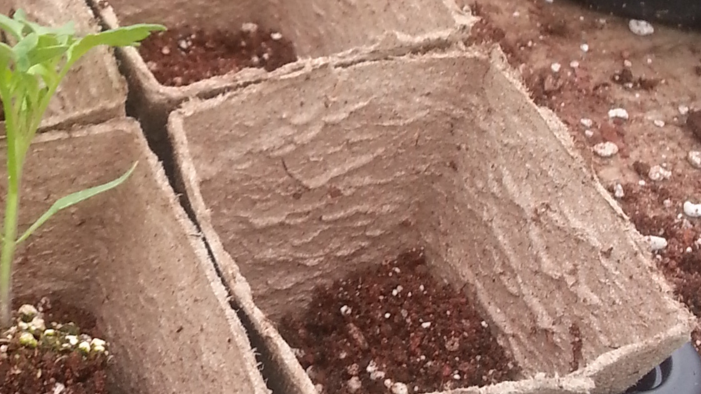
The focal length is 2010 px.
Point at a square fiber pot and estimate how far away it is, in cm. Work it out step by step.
Position in the image: (439, 203)
Edges: (171, 121), (660, 358)
Apparent size = √((660 - 171)² + (358 - 121)²) = 543 px
True size ≈ 12.6 cm
Depth = focal length · true size / apparent size = 2010 · 12.6 / 543 = 46.6 cm
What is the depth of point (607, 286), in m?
0.44
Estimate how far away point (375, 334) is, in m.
0.48
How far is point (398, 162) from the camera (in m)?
0.48
